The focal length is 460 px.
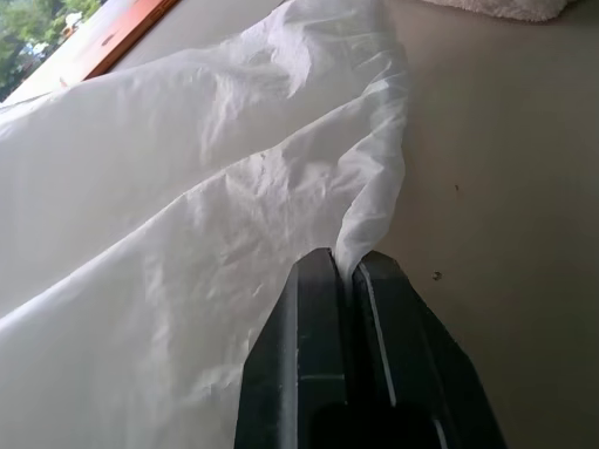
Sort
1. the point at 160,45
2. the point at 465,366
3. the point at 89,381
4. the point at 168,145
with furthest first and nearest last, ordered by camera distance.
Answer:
the point at 160,45 > the point at 168,145 > the point at 89,381 > the point at 465,366

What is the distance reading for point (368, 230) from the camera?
0.09 meters

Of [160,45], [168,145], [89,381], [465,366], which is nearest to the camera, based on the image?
[465,366]

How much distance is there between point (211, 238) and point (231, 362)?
3.5cm

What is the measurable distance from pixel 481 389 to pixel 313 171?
69 mm

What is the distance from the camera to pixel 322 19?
0.542ft

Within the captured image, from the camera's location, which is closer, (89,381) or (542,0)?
(89,381)

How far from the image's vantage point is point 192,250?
11.6 cm

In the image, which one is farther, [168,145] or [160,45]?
[160,45]

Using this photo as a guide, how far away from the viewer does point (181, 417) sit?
3.47 inches

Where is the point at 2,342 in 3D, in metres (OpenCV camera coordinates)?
(-0.068, 0.027, 0.105)

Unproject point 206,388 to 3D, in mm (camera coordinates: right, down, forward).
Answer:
(-18, 32, 91)

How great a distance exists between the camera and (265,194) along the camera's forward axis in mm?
120

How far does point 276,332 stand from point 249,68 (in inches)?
4.83

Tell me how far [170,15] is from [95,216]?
361 mm

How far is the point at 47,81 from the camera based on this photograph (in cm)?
49.8

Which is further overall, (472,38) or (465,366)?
(472,38)

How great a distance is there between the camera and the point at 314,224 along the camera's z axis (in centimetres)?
10.9

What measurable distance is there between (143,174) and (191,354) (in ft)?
0.26

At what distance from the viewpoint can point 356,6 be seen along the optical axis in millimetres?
167

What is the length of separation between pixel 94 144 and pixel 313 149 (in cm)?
8.7

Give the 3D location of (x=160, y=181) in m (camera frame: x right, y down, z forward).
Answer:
(-0.045, -0.014, 0.151)

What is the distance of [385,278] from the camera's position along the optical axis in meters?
0.08
